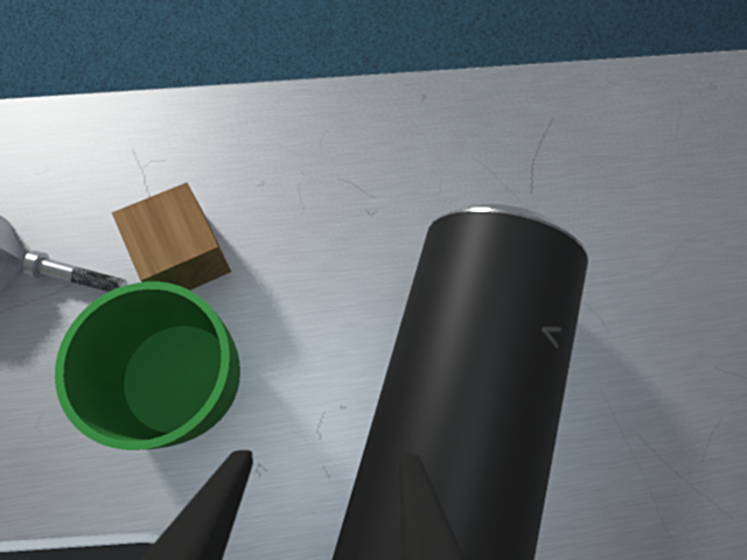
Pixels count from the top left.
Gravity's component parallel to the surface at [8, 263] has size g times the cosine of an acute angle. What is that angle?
0°
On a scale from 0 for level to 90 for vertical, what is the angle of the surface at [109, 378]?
83°
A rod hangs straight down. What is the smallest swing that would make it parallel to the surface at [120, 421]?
6°
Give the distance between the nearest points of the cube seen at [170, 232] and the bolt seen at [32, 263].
8mm
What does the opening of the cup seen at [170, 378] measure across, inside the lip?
42mm
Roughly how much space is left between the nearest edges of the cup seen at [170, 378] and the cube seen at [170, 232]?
6mm
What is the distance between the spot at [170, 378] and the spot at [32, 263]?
62mm
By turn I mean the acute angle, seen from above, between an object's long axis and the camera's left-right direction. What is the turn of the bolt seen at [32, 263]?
14°
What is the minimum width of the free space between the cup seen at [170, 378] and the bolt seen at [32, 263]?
15mm
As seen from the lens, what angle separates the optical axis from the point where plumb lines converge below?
18°
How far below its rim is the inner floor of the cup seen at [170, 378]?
37mm
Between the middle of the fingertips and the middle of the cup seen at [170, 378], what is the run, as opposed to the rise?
57mm
